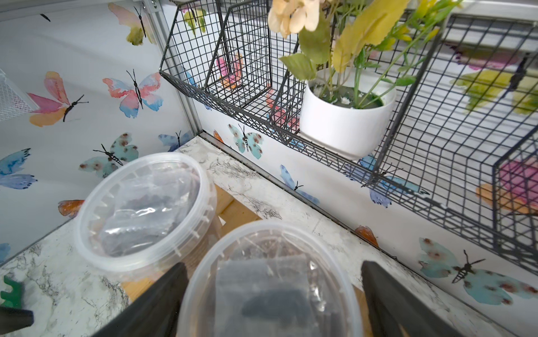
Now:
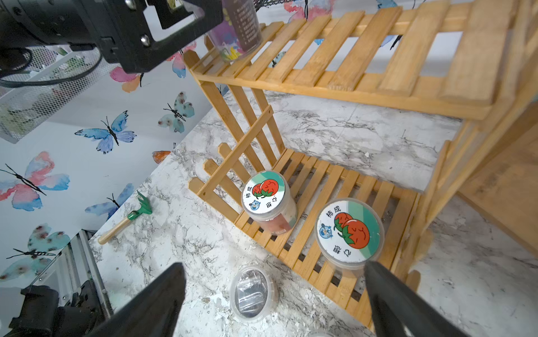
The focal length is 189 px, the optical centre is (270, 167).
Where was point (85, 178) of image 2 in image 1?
out of view
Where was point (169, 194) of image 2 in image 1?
[60, 287]
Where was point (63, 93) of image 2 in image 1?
out of view
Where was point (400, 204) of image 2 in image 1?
out of view
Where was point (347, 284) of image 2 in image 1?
out of view
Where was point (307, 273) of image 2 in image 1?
out of view
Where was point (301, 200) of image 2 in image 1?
out of view
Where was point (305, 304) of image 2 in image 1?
out of view
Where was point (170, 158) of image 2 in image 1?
[83, 219]
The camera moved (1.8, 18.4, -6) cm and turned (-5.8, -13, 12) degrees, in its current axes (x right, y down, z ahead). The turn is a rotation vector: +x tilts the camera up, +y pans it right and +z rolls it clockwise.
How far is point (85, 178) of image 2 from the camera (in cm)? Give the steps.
In image 1: out of view, so can't triangulate
Depth by eye ≈ 57.2 cm
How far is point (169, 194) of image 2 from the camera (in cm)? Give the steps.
In image 1: (60, 287)
Lens distortion: small, but non-square pixels can throw off triangulation
Depth by eye ≈ 55.5 cm
